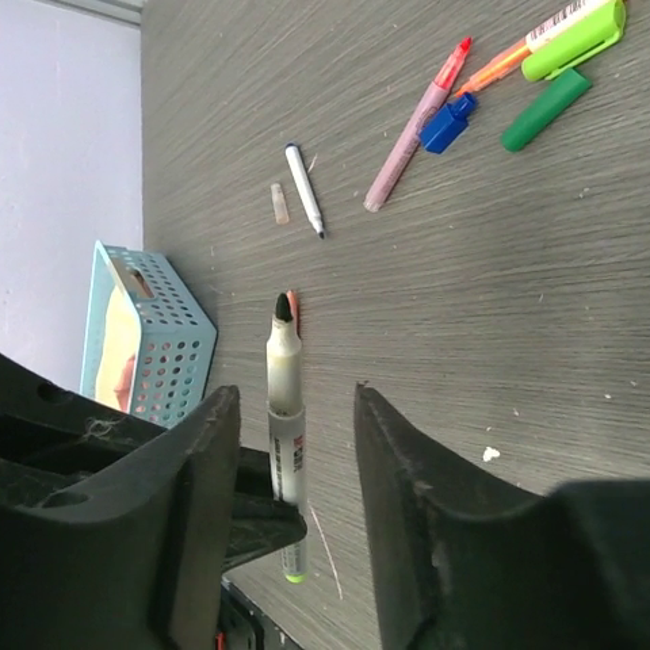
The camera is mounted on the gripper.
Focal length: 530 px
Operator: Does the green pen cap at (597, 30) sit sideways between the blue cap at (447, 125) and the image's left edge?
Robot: no
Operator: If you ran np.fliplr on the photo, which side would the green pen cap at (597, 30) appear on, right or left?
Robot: left
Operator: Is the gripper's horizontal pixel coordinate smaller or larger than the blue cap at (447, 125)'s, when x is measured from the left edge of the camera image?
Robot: smaller
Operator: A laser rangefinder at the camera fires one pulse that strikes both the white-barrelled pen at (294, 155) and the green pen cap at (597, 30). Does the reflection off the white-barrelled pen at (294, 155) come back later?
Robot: yes
